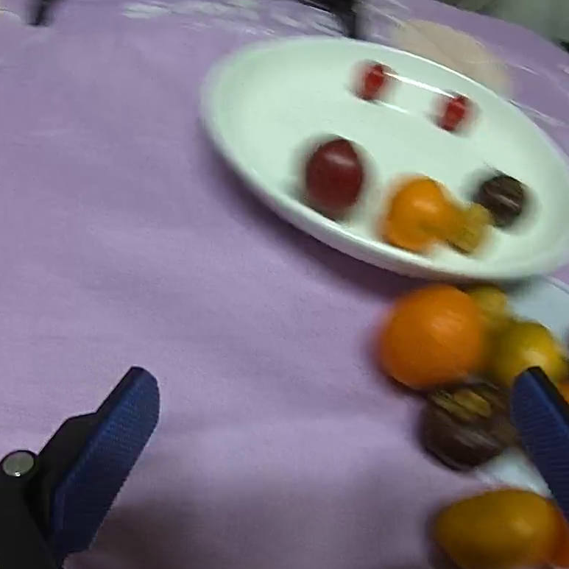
### If this image were projected onto a see-through screen, is the yellow fruit at x=499, y=531 on the left or right for viewers behind the screen?
left

### Which is safer from a crop that removes the top part of the photo, the orange at x=433, y=332 or the yellow fruit at x=499, y=531?
the yellow fruit

